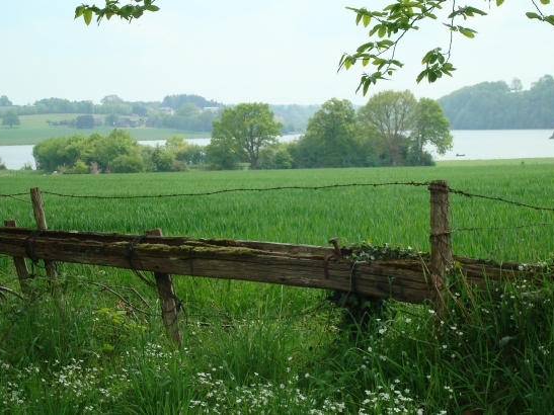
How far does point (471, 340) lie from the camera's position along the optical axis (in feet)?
11.9

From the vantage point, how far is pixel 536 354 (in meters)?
3.34

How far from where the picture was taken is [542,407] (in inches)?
124

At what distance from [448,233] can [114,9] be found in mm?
3361

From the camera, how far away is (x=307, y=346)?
428cm

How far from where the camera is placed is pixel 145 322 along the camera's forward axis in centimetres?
540

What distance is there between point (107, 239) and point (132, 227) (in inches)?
280

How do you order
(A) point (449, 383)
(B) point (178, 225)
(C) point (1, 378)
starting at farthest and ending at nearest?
(B) point (178, 225)
(C) point (1, 378)
(A) point (449, 383)

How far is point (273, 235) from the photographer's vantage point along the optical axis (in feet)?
30.9

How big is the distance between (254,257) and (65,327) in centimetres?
176

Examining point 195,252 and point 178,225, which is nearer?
point 195,252

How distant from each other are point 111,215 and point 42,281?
9094mm

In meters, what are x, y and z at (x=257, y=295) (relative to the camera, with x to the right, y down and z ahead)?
(-0.20, 0.93, 6.14)

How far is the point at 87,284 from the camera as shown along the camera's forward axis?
5.41 meters

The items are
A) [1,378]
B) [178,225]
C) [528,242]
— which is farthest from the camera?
[178,225]

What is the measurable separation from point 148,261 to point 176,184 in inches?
1266

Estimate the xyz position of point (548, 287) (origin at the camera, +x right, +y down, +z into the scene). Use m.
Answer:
(1.68, 0.50, 3.50)

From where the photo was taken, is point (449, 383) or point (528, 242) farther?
point (528, 242)

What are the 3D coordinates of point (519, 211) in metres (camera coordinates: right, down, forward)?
(4.57, 0.07, 10.73)

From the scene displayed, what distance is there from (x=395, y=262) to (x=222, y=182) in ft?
119

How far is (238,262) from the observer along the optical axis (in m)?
4.38

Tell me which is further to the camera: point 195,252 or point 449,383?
point 195,252

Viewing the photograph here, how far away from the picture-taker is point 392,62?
4261 mm
